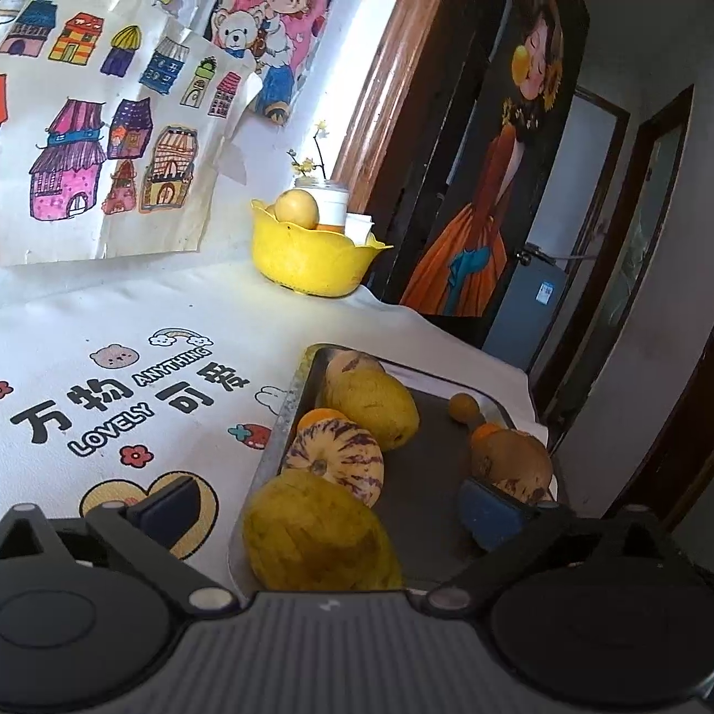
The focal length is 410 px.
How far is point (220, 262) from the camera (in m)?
0.575
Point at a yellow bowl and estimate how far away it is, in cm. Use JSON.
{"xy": [313, 259], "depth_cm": 51.1}
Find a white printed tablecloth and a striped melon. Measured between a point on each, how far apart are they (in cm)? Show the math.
White printed tablecloth: pixel (51, 385), depth ≈ 21.8 cm
Striped melon: pixel (338, 460), depth ≈ 18.1 cm
Offset across the image ≈ 18.4 cm
Depth offset = 21.8 − 18.1 = 3.7 cm
Distance = √(offset across the image² + depth offset²) = √(18.4² + 3.7²) = 18.8 cm
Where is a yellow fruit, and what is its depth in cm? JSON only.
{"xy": [373, 405], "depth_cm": 25.1}
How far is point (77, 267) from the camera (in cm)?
33.2
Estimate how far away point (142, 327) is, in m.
0.330
